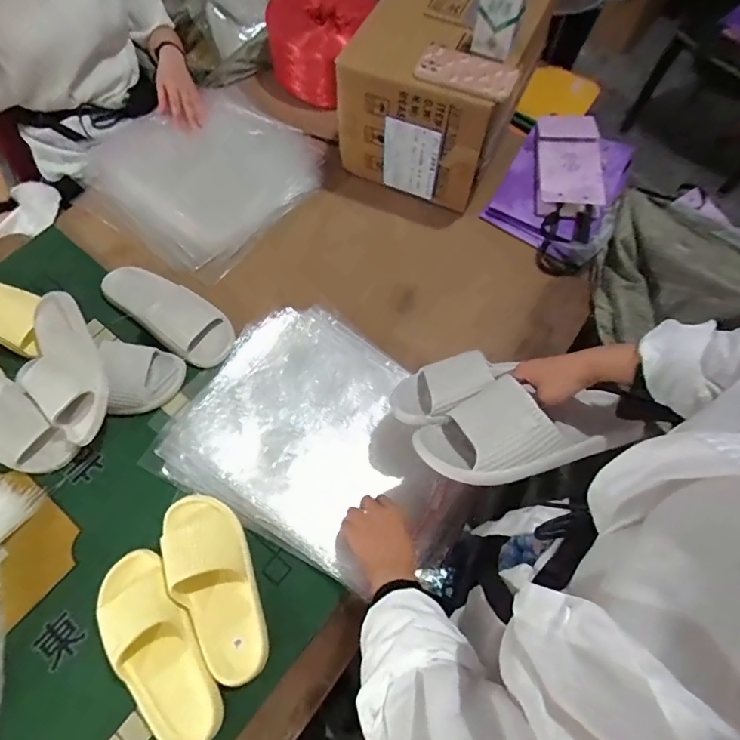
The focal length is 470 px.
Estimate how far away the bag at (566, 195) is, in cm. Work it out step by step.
Edge pixels: (617, 141), (540, 269)
True span ~ 30.5 cm
Apparent span = sqrt((617 - 540)**2 + (269 - 141)**2) = 149 px
Depth = focal length * true span / apparent span = 470 * 30.5 / 149 = 96.2 cm
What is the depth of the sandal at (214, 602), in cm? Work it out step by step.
Edge pixels: (190, 495), (235, 687)
True span ~ 27.4 cm
Apparent span = sqrt((235 - 190)**2 + (687 - 495)**2) = 197 px
Depth = focal length * true span / apparent span = 470 * 27.4 / 197 = 65.4 cm
